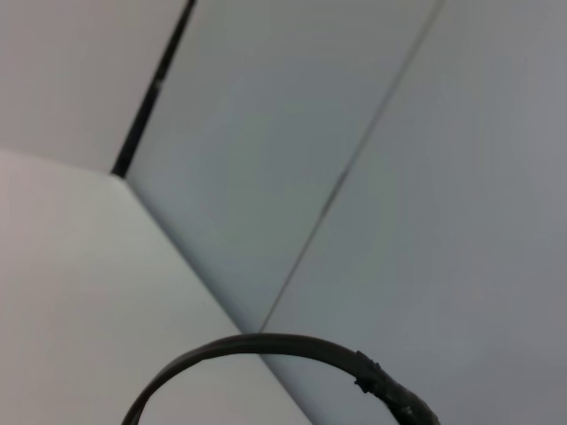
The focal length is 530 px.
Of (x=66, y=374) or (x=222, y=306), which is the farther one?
(x=222, y=306)

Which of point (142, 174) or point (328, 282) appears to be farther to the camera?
point (142, 174)

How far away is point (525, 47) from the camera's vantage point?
0.404m

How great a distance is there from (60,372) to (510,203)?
0.349 m

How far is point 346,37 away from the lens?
53.4cm

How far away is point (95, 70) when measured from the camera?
0.705 metres

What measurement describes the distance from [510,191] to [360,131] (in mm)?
157

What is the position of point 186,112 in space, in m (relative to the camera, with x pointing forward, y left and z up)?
(0.722, 0.138, 0.136)

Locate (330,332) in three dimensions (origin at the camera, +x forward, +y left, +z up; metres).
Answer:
(0.496, -0.038, -0.110)

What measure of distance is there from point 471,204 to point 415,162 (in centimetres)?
6.4

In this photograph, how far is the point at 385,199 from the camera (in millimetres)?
474

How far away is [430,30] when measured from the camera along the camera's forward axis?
46.7cm

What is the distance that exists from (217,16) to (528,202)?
478 mm

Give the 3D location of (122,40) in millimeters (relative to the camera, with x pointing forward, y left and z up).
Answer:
(702, 216, 226)

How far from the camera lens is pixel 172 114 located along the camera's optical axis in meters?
0.748

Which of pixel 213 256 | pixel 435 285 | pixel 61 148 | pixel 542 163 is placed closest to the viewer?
pixel 542 163

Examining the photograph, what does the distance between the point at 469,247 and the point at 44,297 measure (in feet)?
1.157

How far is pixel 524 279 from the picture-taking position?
381 millimetres

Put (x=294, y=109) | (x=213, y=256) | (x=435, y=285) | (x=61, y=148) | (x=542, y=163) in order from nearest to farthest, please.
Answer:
(x=542, y=163)
(x=435, y=285)
(x=294, y=109)
(x=213, y=256)
(x=61, y=148)

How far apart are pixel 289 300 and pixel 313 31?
0.927 feet

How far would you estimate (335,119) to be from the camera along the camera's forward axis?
0.530 metres

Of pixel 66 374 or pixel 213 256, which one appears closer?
pixel 66 374

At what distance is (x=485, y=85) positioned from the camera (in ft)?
1.390
